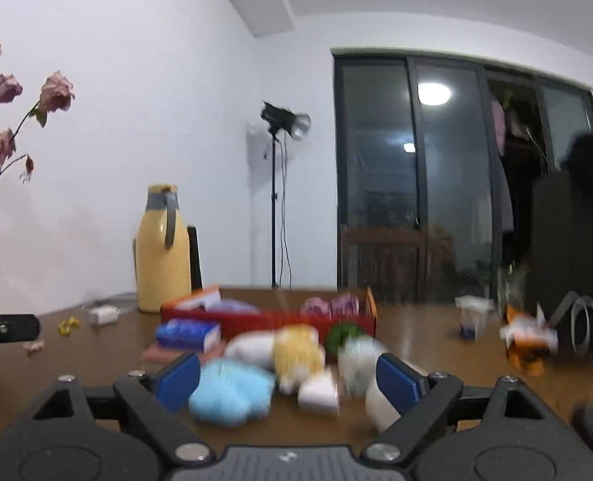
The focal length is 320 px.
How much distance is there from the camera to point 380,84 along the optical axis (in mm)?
2143

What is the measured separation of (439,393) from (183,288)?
2.407 feet

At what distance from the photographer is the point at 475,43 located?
6.087ft

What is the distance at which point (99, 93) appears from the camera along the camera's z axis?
2.669ft

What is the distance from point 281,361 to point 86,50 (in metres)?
1.04

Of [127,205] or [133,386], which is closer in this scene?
[133,386]

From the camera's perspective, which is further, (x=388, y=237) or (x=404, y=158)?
(x=404, y=158)

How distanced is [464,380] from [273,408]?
0.24 meters

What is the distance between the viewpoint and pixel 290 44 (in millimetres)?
2152

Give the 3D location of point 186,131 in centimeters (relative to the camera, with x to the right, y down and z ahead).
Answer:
(-49.4, -50.9, 136.6)

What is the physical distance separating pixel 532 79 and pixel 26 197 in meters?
3.11

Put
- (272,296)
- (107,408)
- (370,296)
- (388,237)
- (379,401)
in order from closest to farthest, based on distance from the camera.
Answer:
1. (107,408)
2. (379,401)
3. (370,296)
4. (272,296)
5. (388,237)

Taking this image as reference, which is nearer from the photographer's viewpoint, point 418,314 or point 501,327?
point 501,327

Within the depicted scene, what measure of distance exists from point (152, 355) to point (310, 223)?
1.82 metres

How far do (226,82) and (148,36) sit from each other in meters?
0.78

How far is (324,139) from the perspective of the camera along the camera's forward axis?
6.956ft

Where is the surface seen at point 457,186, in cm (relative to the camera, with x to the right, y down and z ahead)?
(112.3, -40.8, 205.8)

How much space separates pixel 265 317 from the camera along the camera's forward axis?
0.42m

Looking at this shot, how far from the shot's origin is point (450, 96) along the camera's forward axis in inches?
79.90

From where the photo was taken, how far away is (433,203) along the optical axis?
209.9 cm

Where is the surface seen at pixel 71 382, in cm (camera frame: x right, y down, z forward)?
(-6.8, 4.0, 7.3)

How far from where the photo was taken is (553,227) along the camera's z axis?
1.586ft

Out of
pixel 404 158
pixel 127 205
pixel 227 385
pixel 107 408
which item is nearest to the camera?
pixel 107 408
